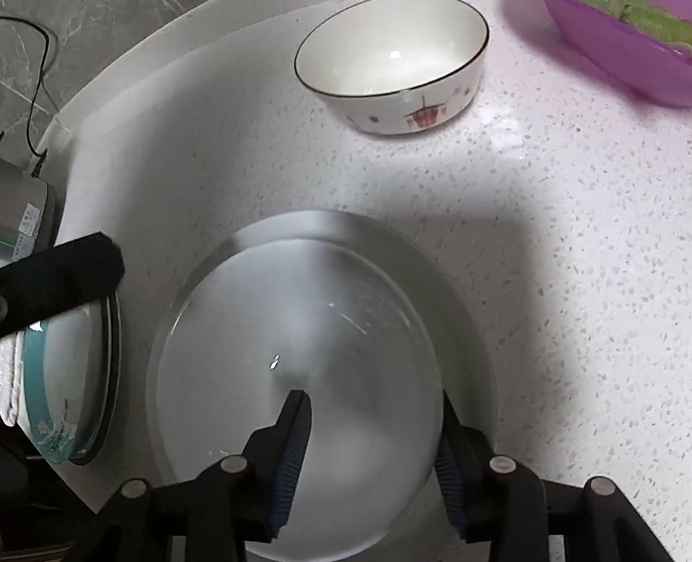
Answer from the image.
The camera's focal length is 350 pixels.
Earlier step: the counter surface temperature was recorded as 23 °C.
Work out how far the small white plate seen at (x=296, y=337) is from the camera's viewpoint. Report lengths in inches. 5.0 in
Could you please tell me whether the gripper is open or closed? The gripper is open, with its fingers apart.
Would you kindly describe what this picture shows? A pale speckled counter holds stacked white dishes below a black gripper, with a red-patterned white bowl, part of a purple container and some teal-edged dishware around them.
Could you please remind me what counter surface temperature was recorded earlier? 23 °C
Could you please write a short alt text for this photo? A black gripper reaches over stacked white dishes on a speckled countertop.
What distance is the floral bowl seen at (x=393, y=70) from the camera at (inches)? 8.9 in
